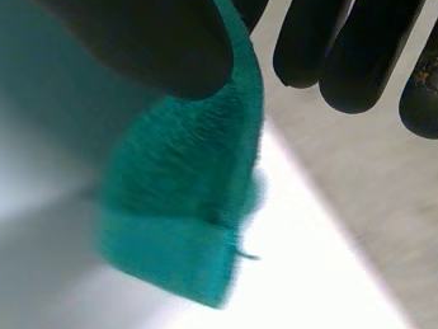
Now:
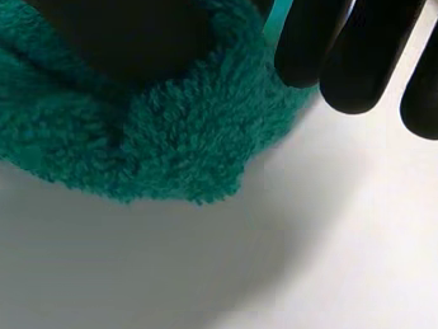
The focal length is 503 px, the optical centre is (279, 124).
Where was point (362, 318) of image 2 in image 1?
out of view
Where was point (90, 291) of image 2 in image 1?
out of view
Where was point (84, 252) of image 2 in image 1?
out of view
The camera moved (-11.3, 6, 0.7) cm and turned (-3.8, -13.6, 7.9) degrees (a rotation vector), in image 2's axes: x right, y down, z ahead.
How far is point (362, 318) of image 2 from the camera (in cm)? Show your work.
Same point in image 1: out of view, so can't triangulate
Estimated depth ≈ 22.6 cm
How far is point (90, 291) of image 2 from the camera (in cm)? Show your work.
Same point in image 1: out of view, so can't triangulate
Estimated depth ≈ 17.2 cm
